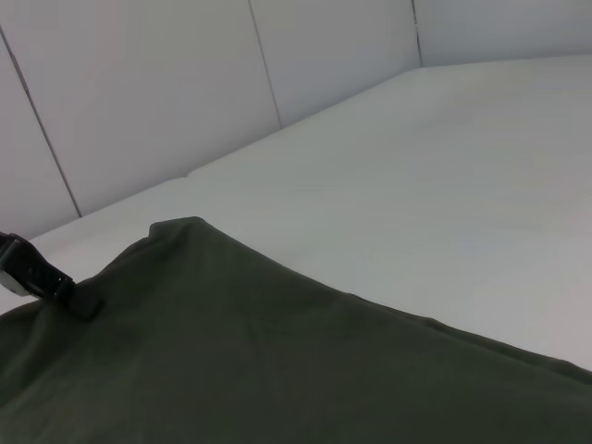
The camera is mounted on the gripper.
Depth reading at the shirt seen at [278, 371]?
a) 64.2 cm
b) 213.6 cm
c) 35.2 cm
d) 117.1 cm
-> c) 35.2 cm
Tell me whether the surface at [302, 401] is closer to the camera than the surface at [228, 312].
a) No
b) Yes
-> b) Yes
What's the distance from my viewpoint to the surface at [426, 87]?
a) 61.7 cm
b) 100.4 cm
-> b) 100.4 cm
From this vantage point, how far off is the surface at [129, 394]?
a) 77.6 cm
b) 36.9 cm
c) 343.9 cm
d) 163.4 cm
-> b) 36.9 cm
